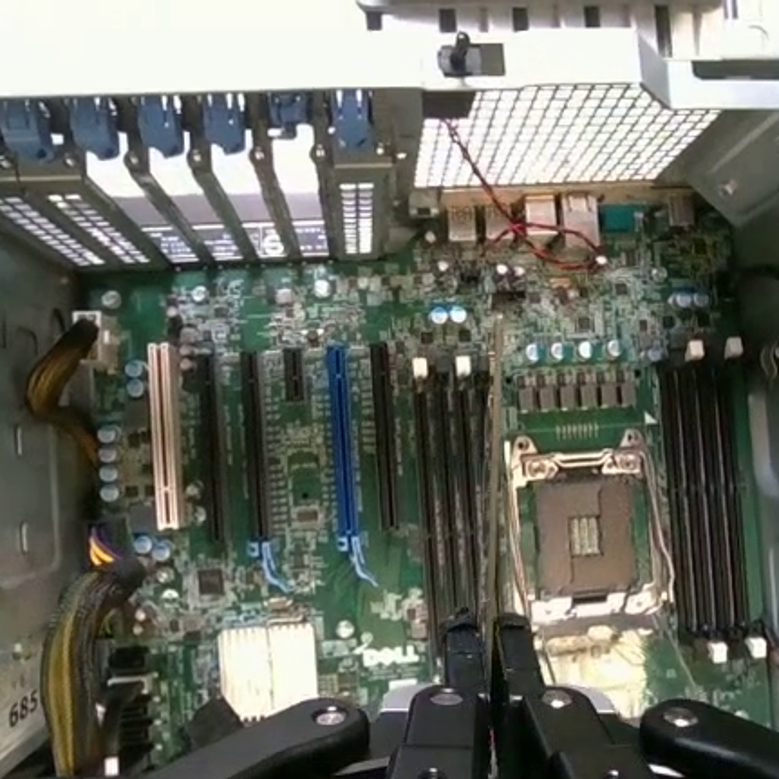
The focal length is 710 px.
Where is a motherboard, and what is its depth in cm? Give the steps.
Pixel: (311, 425)
Edge pixels: (99, 510), (749, 459)
Apparent span = √((749 - 99)² + (510 - 459)²) = 652 px
Real span ≈ 32.1 cm
Depth = focal length × real span / apparent span = 710 × 32.1 / 652 = 35.0 cm
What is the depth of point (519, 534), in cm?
34.9
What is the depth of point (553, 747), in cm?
9.6
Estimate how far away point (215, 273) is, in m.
0.343
